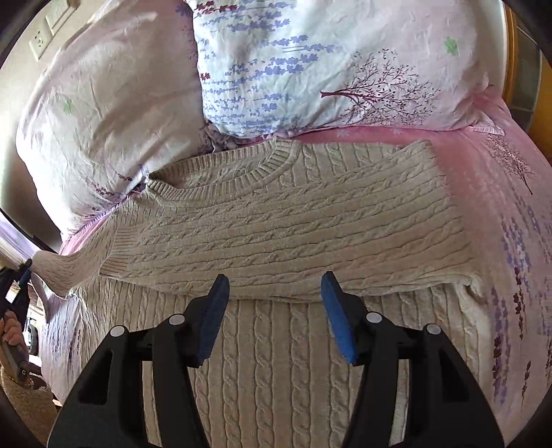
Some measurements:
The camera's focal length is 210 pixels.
Tell me which of point x=396, y=217 and point x=123, y=346 is more distant from the lens. Format: JSON -> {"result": "point x=396, y=217"}
Tell me which of point x=247, y=228 and point x=424, y=237 is more distant from the lens. Format: JSON -> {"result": "point x=247, y=228"}
Tell me which of point x=253, y=274 and point x=163, y=372 is more distant from the lens. Format: JSON -> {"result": "point x=253, y=274"}
Measure the straight-line distance from point x=396, y=217 to point x=163, y=372. Answer in inches. Format: JSON -> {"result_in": 7.5}
Distance between point x=253, y=274 and point x=187, y=148 please
Answer in inches. Format: JSON -> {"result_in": 7.9}
Can you measure point x=247, y=228 to point x=424, y=237, in inches? Format: JSON -> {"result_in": 6.4}
